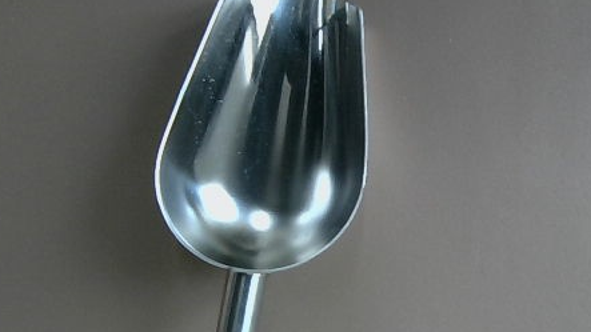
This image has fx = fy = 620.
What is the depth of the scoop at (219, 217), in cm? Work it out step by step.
Real span ≈ 8.0 cm
Edges: (157, 194), (315, 254)
Span in the image = √((315 − 157)² + (254 − 194)²) = 169 px
Distance = focal length × real span ÷ span in the image = 620 × 8.0 ÷ 169 = 29.3 cm
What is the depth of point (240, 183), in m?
0.312
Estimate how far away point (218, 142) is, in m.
0.312
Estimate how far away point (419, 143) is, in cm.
31.7
